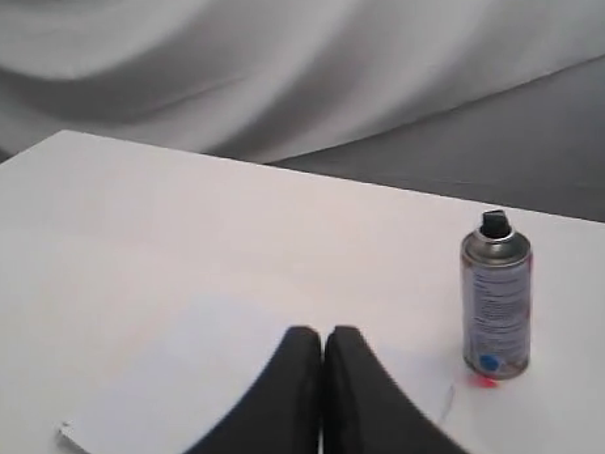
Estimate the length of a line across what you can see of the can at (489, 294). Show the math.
True size ≈ 5.6 cm
Opposite edges: (462, 294), (531, 294)
Size in pixels = 531 - 462 = 69 px
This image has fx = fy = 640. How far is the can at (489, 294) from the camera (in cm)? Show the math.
Distance = focal length * true size / size in pixels = 640 * 5.6 / 69 = 51.9 cm
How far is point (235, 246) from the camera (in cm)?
84.8
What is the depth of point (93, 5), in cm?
130.5
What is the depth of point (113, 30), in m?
1.32
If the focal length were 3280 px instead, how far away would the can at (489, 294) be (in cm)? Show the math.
Distance = focal length * true size / size in pixels = 3280 * 5.6 / 69 = 266.2 cm
